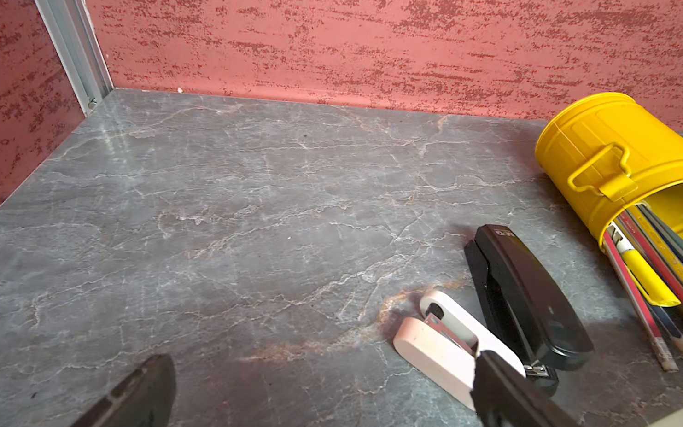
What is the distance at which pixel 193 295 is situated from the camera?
0.21 metres

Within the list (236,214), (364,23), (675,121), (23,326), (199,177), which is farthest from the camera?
(675,121)

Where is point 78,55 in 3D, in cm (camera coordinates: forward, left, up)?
(33.8, 31.5, 17.7)

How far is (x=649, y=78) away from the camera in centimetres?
45.2

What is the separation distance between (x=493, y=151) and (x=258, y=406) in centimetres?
35.3

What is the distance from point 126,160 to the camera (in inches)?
11.54

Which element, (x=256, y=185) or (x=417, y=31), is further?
(x=417, y=31)

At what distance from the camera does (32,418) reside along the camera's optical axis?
157 mm

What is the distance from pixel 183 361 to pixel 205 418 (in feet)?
0.11

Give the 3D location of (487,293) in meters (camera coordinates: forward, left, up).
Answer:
(0.234, -0.104, -0.053)

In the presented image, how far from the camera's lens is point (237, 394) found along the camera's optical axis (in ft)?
0.59

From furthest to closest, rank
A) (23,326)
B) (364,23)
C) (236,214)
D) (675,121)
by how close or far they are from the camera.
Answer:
(675,121), (364,23), (236,214), (23,326)

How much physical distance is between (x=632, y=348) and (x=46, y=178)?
0.48 m

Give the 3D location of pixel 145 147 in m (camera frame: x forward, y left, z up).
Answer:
(0.309, 0.206, 0.065)

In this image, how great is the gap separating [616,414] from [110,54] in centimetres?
58.4

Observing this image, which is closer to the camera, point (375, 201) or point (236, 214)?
point (236, 214)

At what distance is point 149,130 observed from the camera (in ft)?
1.08

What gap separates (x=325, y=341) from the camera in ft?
0.68

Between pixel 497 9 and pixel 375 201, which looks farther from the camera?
pixel 497 9

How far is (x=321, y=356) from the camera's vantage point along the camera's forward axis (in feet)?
0.66

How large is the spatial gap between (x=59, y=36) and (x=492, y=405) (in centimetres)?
49.1

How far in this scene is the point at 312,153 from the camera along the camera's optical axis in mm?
338

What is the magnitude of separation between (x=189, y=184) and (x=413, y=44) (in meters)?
0.32
